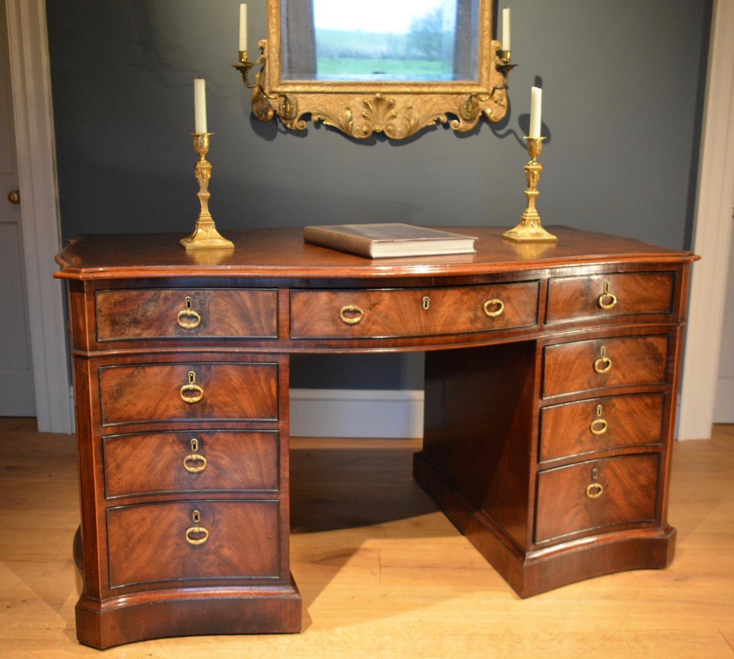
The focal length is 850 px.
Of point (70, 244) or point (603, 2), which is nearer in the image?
point (70, 244)

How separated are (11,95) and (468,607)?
2502 millimetres

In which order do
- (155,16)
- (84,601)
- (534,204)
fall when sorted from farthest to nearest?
(155,16)
(534,204)
(84,601)

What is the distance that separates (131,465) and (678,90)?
7.81 ft

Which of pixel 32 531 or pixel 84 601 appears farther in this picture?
pixel 32 531

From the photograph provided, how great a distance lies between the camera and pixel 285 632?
2.05 metres

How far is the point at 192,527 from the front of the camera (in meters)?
2.01

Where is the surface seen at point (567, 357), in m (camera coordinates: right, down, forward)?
(0.51, 0.07, 2.19)

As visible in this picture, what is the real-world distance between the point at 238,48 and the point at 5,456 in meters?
1.70

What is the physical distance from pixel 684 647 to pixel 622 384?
665 mm

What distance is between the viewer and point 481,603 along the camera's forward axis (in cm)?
220

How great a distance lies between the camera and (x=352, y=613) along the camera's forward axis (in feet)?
7.03

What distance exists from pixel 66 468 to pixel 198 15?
165 cm

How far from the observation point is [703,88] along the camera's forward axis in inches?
123

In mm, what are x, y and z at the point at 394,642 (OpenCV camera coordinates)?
(66, 742, 2023)

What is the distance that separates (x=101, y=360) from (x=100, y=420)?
0.14 m

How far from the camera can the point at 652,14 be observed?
306cm

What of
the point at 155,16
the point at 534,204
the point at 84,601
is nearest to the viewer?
the point at 84,601

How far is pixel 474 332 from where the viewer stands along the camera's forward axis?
2.03 m

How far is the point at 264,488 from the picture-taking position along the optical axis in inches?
79.3

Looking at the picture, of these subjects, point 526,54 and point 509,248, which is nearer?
point 509,248

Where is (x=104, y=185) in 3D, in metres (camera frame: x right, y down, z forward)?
(-0.96, -0.52, 3.11)

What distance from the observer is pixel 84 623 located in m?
1.98
